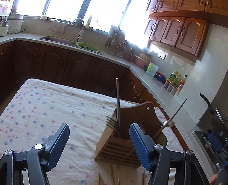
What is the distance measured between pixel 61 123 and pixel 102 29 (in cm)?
177.1

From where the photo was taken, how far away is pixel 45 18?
123.5 centimetres

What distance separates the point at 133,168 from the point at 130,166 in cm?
1.2

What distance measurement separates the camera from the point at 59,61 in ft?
3.642

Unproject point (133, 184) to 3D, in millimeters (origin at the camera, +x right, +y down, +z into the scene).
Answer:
(66, 252, 231)

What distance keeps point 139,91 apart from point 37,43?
3.859ft

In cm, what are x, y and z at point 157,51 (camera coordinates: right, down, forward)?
(76.3, -68.8, 171.5)

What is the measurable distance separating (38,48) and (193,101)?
160.7 cm

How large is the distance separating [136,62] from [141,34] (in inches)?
21.62

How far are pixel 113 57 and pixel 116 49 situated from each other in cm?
22.3

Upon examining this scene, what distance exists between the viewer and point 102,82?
136.1 cm

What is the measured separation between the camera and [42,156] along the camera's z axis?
0.193ft

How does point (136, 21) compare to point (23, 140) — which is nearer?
point (23, 140)

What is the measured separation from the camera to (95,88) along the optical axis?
1389mm

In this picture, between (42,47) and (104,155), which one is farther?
(42,47)

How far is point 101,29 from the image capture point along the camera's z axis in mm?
1655

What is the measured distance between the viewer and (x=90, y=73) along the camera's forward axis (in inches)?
50.23

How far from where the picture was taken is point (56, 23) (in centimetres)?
127.2

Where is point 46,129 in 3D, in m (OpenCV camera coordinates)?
(-0.191, 0.106, 0.267)

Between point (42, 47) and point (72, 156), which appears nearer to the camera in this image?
point (72, 156)

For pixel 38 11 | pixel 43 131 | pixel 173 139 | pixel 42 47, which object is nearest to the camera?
pixel 43 131

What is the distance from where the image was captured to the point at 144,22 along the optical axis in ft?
5.570

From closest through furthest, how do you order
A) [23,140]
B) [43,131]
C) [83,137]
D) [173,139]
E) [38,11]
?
1. [23,140]
2. [43,131]
3. [83,137]
4. [173,139]
5. [38,11]
